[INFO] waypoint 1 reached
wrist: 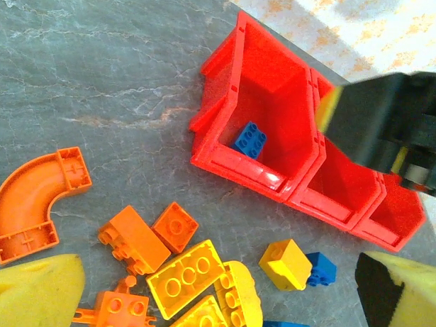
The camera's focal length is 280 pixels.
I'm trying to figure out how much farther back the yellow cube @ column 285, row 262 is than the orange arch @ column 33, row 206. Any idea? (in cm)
9.0

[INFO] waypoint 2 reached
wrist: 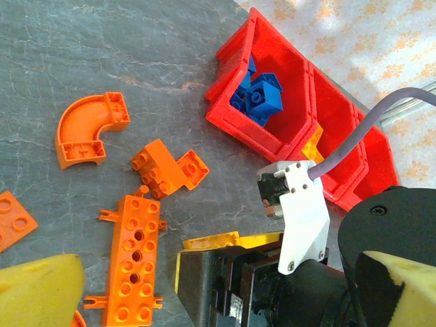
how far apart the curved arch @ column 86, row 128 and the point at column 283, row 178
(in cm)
16.8

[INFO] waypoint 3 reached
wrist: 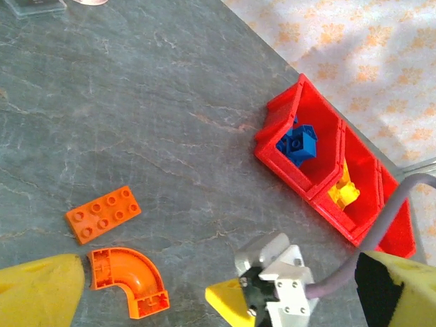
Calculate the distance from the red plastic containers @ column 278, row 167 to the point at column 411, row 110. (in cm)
55.1

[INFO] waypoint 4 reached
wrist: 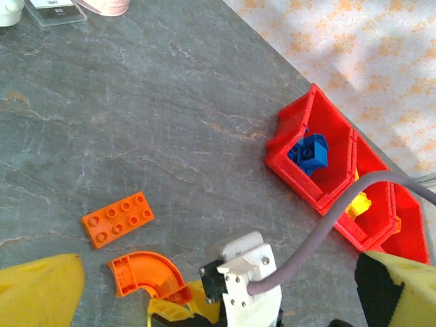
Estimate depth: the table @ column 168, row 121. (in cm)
35.9

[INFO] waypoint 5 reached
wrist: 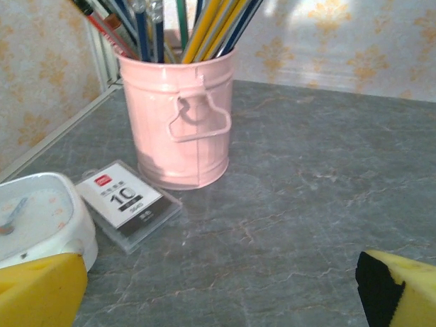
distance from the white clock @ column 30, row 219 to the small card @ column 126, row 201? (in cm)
6.7

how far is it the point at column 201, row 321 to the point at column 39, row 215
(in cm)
12.5

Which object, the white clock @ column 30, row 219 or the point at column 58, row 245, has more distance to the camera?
white clock @ column 30, row 219

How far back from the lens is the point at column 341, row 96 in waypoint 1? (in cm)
19.3

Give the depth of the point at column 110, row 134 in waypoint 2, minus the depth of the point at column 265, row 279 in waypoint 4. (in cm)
7.8

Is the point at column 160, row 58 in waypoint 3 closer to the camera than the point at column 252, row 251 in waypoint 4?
no

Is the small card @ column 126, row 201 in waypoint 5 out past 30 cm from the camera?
no

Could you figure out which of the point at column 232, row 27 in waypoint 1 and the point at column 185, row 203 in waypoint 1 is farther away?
point at column 232, row 27 in waypoint 1

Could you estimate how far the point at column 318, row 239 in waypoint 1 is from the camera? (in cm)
36.6

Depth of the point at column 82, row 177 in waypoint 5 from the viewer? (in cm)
26.2

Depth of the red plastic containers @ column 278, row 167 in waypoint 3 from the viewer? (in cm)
41.7

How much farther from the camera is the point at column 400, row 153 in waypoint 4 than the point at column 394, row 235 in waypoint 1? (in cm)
43.1

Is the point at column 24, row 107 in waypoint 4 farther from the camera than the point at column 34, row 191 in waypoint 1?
yes

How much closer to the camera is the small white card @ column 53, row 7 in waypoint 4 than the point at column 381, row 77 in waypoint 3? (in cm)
37.0

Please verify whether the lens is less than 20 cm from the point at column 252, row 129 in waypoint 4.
no

